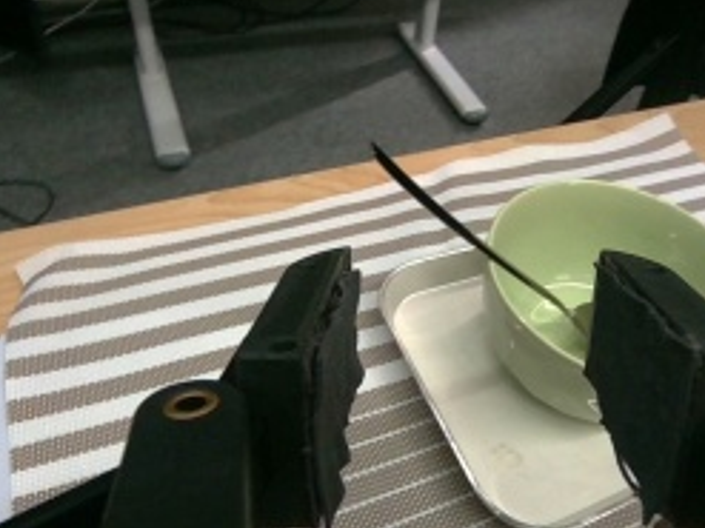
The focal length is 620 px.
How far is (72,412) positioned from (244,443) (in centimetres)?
24.2

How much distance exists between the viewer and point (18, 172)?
136.7 cm

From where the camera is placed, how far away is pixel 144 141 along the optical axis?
145.4cm

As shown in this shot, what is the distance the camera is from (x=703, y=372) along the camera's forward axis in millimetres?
67

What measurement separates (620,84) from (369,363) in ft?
4.356

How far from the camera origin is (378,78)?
169.4cm

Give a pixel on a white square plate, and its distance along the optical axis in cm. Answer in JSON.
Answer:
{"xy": [498, 420], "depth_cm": 27.6}

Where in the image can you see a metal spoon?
[455,218]

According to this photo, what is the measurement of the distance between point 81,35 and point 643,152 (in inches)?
67.12

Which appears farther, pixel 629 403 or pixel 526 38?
pixel 526 38

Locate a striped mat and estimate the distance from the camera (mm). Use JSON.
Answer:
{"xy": [155, 309], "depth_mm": 319}

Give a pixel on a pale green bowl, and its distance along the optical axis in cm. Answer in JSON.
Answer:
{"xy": [652, 229], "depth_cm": 29.6}

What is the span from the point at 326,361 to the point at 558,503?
21.0 centimetres

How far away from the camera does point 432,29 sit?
5.656ft

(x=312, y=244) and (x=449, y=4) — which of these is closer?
(x=312, y=244)

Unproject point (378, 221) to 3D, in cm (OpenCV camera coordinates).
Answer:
(1.6, -2.6, 37.6)

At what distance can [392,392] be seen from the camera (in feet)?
0.948

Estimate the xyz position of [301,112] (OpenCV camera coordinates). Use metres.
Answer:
(-0.122, -0.372, 1.560)

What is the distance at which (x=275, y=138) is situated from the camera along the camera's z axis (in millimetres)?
1481

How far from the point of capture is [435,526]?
0.245 m

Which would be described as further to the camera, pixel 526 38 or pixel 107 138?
pixel 526 38
